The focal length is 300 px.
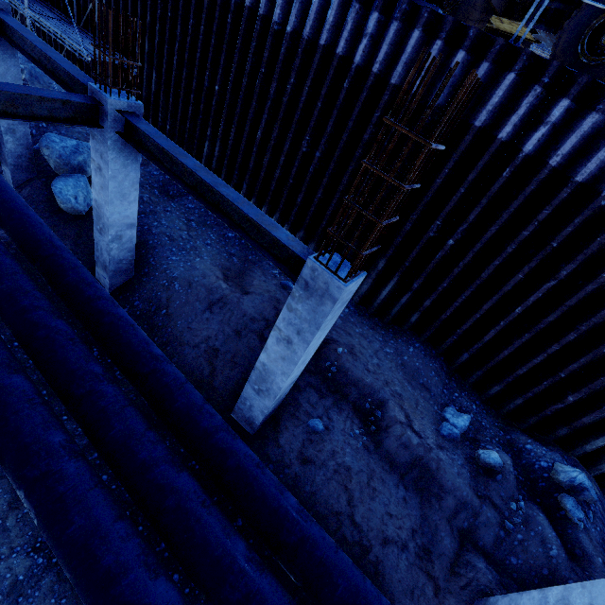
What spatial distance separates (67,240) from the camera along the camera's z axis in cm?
802

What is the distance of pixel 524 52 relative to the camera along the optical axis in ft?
16.9

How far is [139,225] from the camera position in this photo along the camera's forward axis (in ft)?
28.6

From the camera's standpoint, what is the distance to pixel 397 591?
16.1 ft

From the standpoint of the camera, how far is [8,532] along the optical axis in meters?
4.30

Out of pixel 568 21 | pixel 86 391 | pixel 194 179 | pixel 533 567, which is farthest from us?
pixel 568 21

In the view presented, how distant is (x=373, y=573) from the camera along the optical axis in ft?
16.3

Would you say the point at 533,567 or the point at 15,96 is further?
the point at 533,567

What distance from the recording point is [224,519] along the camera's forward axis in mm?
3932

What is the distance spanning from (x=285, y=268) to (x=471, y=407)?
5951 millimetres

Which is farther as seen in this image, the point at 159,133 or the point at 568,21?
the point at 568,21

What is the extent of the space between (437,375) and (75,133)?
14277 mm

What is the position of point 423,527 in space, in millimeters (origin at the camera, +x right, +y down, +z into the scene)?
(2202, 4070, 5484)

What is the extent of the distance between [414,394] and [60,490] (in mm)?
6355

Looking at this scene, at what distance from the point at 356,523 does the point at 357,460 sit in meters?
0.98

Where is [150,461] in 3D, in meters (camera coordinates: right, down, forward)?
(-2.00, 2.10, 3.98)

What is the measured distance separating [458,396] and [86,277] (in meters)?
8.46

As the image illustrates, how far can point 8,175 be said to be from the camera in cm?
873

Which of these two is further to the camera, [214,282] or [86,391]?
[214,282]

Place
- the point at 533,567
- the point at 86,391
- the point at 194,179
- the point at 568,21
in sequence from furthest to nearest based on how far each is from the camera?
the point at 568,21
the point at 533,567
the point at 194,179
the point at 86,391

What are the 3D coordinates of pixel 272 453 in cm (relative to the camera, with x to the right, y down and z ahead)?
(-57, 286, 575)

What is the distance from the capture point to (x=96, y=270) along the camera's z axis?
24.5ft

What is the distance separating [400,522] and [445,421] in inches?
90.1
